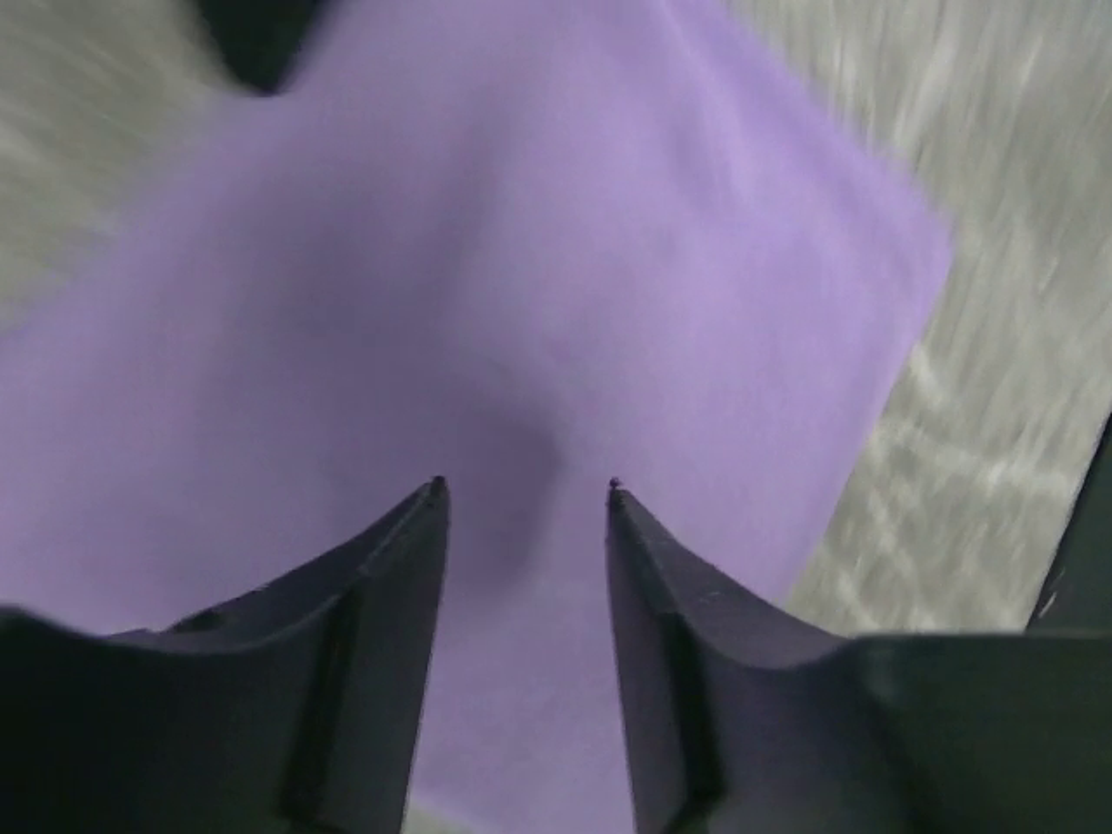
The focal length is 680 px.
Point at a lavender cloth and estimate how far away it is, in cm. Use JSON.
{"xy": [534, 251], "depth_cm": 20.4}
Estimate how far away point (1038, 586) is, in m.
0.310
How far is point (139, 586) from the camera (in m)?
0.172
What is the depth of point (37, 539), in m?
0.163
